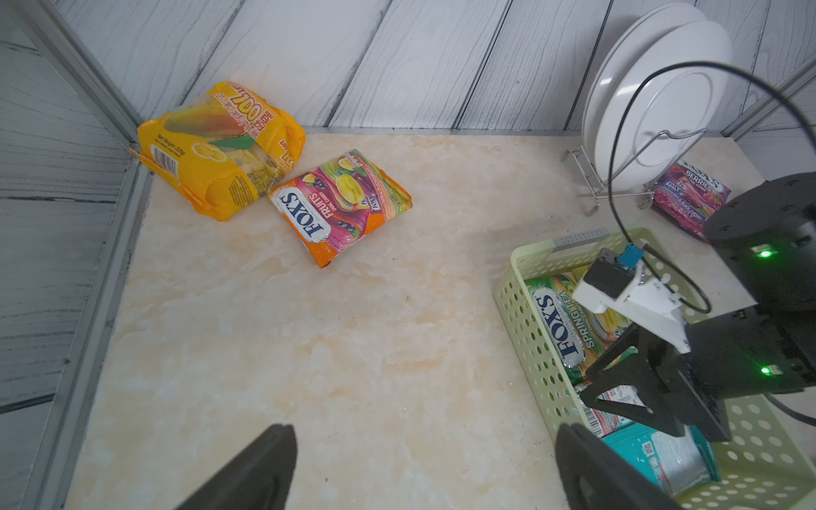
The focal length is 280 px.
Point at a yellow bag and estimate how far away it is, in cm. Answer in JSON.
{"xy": [222, 145], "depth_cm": 35.7}
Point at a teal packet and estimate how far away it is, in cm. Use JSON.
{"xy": [675, 463], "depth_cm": 30.2}
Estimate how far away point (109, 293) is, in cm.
33.1
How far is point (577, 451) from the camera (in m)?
0.08
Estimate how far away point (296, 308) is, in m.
0.34
